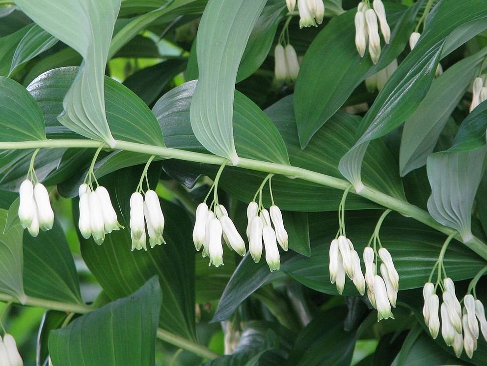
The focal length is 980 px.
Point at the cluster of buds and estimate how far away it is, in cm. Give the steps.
Position in the image: (266, 233)
Endpoints: (256, 202), (274, 270)
Size in the image = sqrt((274 - 256)^2 + (270 - 202)^2) = 70 px
Real size ≈ 3.3 cm
Distance from the camera = focal length * real size / size in the image = 980 * 3.3 / 70 = 46.2 cm
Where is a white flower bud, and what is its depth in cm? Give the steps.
Position in the image: (372, 35)
Endpoints: (369, 8), (376, 63)
Size in the image = sqrt((376 - 369)^2 + (63 - 8)^2) = 55 px
Real size ≈ 2.7 cm
Distance from the camera = focal length * real size / size in the image = 980 * 2.7 / 55 = 48.1 cm
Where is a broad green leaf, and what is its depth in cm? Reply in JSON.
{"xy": [235, 36], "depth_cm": 43.2}
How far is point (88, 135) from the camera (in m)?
0.429
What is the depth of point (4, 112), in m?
0.435
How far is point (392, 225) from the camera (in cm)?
52.3
